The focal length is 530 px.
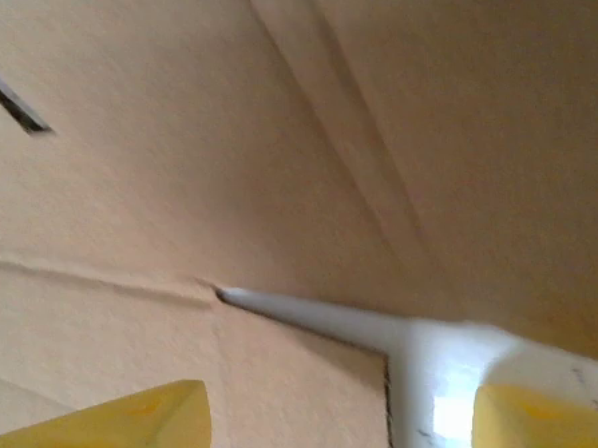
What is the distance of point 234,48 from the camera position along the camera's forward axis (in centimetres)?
10.6

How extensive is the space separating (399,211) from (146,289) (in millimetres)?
77

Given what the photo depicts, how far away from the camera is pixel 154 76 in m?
0.121

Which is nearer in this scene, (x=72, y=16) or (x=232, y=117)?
(x=232, y=117)

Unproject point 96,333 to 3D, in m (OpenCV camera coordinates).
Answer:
(-0.059, 0.032, 0.159)

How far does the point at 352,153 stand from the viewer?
9.6 cm

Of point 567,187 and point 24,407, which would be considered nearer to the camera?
point 567,187

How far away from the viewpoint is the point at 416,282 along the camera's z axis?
0.310 feet

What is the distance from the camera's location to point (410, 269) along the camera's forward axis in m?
0.095

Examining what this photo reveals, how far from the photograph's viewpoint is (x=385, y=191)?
94 millimetres

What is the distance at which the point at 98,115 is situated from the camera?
0.136m

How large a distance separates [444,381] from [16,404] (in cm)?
16.9

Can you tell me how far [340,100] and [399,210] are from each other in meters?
0.023

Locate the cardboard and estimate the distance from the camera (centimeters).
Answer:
(312, 42), 9.6 centimeters

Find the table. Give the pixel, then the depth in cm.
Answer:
(446, 416), 9.7 cm

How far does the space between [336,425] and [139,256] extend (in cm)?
6.5

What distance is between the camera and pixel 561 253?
0.079 metres

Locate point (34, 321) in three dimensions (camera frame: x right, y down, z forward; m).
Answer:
(-0.086, 0.032, 0.179)

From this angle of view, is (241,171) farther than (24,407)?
No
